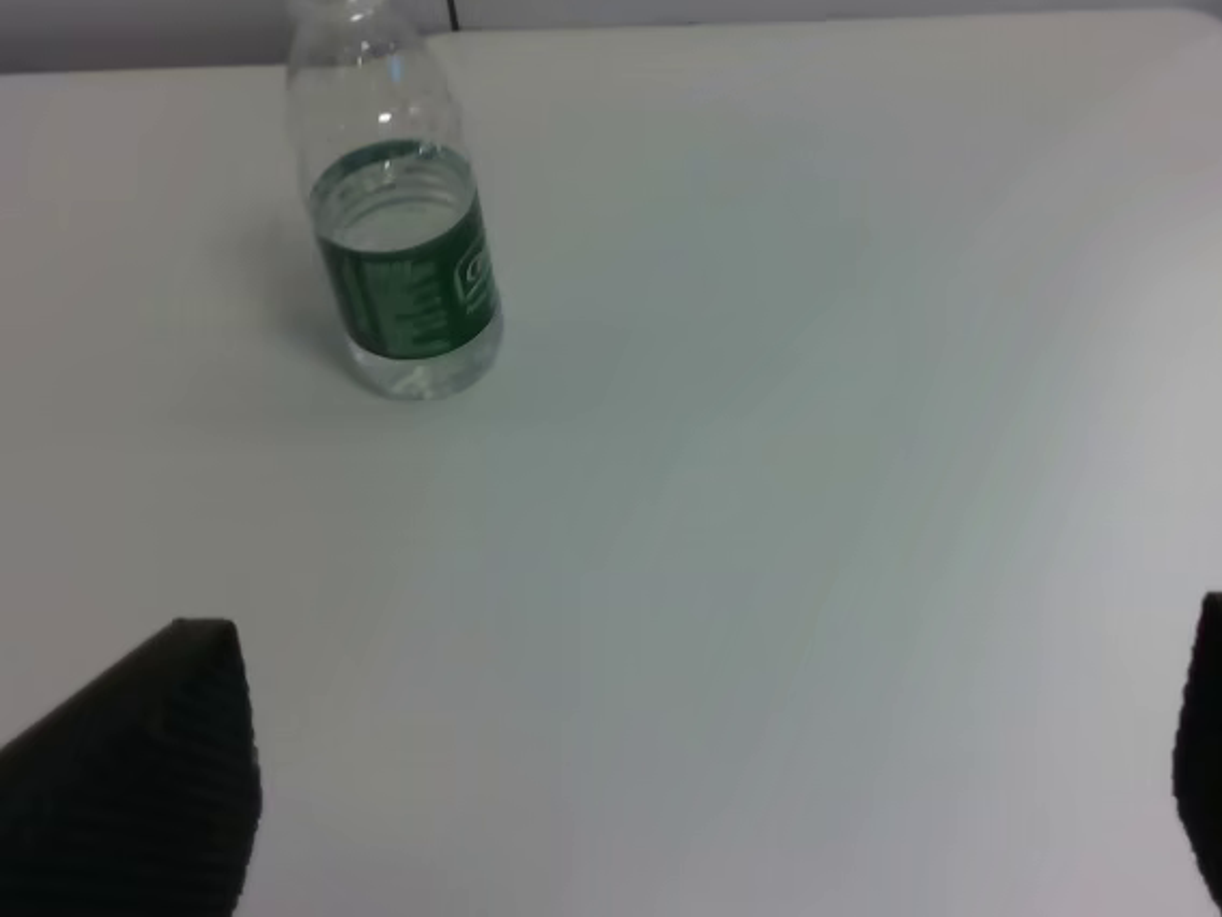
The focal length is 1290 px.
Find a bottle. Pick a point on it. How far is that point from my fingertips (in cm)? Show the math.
Where the fingertips would meet: at (733, 741), depth ≈ 12.0 cm
Bottle: at (384, 173), depth ≈ 43.0 cm
Forward = object depth − fingertip depth = 43.0 − 12.0 = 31.0 cm
Right of the fingertips ≈ -10.3 cm
Down from the fingertips ≈ -10.8 cm
Straight-line distance = √(forward² + right² + down²) = √(31.0² + (-10.3)² + (-10.8)²) = 34.4 cm
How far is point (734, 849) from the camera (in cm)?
37.0
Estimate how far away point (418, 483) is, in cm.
46.2
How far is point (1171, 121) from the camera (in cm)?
60.3
